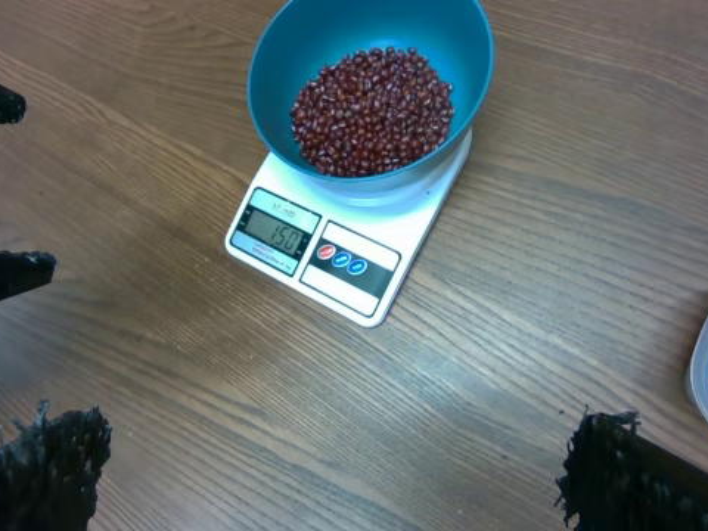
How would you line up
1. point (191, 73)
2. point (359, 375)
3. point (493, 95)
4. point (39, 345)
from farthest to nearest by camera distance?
point (191, 73) → point (39, 345) → point (493, 95) → point (359, 375)

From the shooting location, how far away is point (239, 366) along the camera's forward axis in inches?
15.69

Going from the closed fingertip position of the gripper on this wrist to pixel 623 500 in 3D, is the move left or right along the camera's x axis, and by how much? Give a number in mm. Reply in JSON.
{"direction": "right", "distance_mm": 48}

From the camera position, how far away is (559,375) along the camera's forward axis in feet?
1.13

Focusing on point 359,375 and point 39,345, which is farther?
point 39,345

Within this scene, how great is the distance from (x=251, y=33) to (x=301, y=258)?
10.08 inches

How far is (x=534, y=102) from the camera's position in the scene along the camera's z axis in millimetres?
398

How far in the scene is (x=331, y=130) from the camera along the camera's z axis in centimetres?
36.2

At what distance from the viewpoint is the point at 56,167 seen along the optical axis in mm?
497

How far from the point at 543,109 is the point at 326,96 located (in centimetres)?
17.8

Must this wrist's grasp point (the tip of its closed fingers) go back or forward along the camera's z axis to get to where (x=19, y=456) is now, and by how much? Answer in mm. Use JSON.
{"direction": "back", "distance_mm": 26}

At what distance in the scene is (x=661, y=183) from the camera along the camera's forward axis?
36.0 centimetres

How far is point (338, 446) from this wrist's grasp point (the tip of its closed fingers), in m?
0.29

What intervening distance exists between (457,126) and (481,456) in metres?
0.24

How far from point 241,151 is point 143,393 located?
235mm

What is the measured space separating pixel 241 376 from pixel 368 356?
0.356 feet

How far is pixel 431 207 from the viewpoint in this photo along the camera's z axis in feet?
1.22

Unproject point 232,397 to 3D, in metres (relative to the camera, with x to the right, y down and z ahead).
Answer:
(-0.101, 0.109, 0.393)

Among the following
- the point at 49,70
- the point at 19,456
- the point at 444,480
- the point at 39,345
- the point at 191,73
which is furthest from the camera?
the point at 49,70

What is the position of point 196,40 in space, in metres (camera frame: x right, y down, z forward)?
(-0.165, -0.236, 0.495)

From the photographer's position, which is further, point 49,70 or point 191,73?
point 49,70

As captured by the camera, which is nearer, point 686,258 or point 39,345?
point 686,258

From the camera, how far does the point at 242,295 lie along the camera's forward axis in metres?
0.41

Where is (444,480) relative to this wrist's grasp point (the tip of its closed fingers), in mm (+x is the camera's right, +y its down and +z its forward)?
(67, 119, 249)

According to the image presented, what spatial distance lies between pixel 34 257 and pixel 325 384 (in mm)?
237

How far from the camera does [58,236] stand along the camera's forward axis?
0.47 meters

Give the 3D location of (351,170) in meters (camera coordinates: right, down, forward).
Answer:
(-0.002, -0.071, 0.357)
